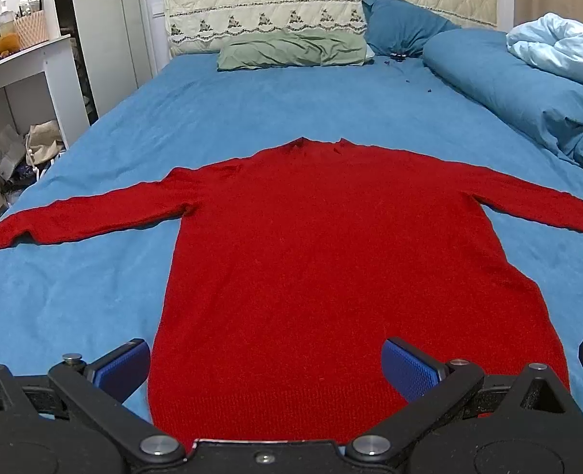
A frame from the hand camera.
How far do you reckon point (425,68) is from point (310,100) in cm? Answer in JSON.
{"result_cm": 69}
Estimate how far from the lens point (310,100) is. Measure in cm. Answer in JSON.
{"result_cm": 95}
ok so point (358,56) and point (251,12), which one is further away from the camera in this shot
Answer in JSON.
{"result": "point (251,12)"}
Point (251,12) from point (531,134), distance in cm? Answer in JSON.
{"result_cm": 143}
